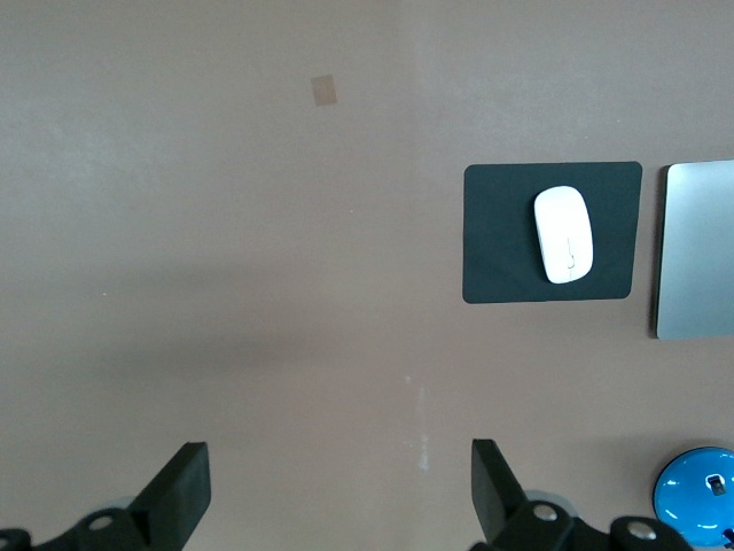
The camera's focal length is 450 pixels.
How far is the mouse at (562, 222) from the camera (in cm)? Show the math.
Actual span ≈ 11.2 cm
Edges: (556, 186), (573, 280)
Span in pixels = √((573 - 556)² + (280 - 186)²) = 96 px
Distance = focal length · actual span / span in pixels = 450 · 11.2 / 96 = 52.5 cm
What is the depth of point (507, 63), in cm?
47.7
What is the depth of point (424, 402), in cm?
56.9
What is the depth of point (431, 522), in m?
0.61
